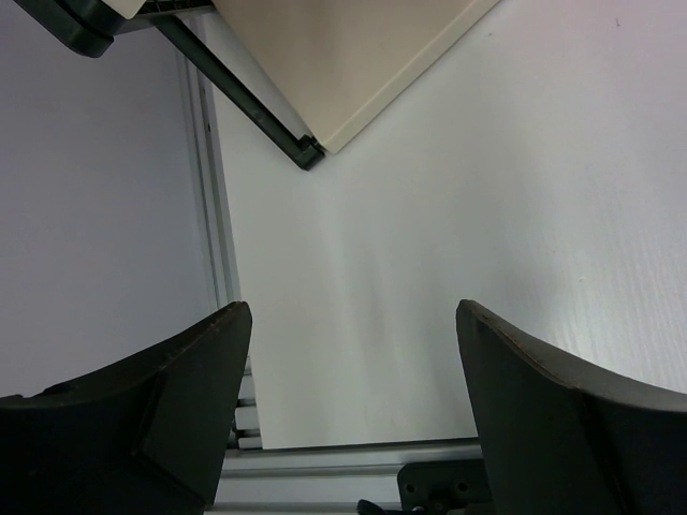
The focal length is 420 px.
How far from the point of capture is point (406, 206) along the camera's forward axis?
34.3cm

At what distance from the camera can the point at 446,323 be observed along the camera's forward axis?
325mm

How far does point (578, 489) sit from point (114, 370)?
0.090 m

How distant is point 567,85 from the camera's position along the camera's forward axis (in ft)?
0.986

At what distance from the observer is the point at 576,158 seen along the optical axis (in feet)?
0.971

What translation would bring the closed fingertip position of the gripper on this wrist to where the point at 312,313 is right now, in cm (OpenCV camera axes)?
(-3.3, 3.0, 22.2)

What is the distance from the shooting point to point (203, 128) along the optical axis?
460 millimetres

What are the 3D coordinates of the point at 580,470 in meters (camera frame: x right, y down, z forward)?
(0.037, 0.034, 0.066)

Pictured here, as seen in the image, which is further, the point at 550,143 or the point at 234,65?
the point at 234,65

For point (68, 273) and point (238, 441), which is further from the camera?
point (238, 441)

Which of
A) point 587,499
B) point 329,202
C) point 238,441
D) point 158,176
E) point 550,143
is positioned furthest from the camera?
point 158,176

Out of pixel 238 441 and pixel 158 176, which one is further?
pixel 158 176

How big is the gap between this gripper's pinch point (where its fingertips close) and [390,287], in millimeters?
198

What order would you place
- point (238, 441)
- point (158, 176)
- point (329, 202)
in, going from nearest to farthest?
point (329, 202) → point (238, 441) → point (158, 176)

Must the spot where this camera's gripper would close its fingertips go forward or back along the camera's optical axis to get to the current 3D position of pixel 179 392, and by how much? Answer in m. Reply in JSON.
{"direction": "back", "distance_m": 0.059}

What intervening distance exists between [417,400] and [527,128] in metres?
0.225

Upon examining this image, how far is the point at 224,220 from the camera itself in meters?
0.429

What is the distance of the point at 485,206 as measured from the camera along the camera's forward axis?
31.9 cm

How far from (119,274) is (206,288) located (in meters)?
0.092

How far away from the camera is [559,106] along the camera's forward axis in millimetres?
302

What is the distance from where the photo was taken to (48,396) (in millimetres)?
67

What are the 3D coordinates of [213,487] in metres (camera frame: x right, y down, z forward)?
(-0.037, 0.062, 0.112)

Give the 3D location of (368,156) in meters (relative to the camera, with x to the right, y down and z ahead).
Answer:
(0.017, -0.087, 0.358)

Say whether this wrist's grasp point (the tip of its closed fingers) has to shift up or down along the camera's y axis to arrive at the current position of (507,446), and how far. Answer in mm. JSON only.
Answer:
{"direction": "down", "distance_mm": 26}

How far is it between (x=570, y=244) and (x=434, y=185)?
0.357 feet

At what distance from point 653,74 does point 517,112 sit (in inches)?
3.41

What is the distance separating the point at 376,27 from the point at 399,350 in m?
0.261
